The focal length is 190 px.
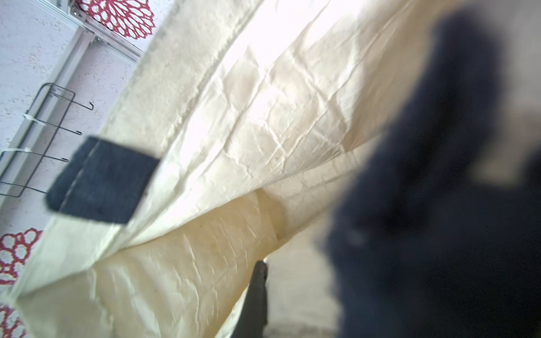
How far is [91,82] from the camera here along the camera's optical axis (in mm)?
508

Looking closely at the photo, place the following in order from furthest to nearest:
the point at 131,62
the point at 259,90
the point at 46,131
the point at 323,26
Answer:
1. the point at 131,62
2. the point at 46,131
3. the point at 259,90
4. the point at 323,26

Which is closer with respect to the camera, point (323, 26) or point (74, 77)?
point (323, 26)

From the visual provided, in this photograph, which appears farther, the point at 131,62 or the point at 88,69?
the point at 131,62

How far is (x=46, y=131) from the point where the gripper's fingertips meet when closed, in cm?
62.4

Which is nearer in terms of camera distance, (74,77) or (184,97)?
(184,97)

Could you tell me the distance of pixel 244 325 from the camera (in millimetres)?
61

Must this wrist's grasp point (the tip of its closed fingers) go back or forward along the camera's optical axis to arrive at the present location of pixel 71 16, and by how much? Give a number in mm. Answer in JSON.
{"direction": "forward", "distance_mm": 378}

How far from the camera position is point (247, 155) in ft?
0.366

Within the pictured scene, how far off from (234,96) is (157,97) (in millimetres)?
35

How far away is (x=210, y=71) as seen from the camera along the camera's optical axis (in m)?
0.088

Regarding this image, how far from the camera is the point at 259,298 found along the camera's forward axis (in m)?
0.071

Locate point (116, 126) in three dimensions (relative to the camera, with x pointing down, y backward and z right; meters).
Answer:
(-0.017, -0.086, -0.069)

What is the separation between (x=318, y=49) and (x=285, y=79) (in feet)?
0.057

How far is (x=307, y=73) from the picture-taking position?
0.083 metres

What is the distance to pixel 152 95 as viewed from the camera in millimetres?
86

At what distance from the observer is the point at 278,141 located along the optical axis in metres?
0.094

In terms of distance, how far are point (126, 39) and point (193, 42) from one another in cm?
66.9

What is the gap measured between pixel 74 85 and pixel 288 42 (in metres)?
0.653

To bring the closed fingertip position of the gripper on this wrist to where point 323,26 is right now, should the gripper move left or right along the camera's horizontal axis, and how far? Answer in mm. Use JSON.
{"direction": "right", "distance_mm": 21}

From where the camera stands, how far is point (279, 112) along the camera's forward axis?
89 mm

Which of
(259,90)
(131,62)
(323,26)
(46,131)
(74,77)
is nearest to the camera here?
(323,26)

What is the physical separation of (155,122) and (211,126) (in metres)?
0.025

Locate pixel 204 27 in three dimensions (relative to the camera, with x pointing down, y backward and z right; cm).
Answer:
(-5.6, -8.2, -2.8)

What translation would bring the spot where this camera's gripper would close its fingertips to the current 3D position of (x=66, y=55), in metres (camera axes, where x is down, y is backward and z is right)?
(-0.304, -0.371, -0.499)

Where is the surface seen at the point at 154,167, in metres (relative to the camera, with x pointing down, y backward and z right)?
(0.001, -0.097, -0.058)

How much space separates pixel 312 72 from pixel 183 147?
7.0 cm
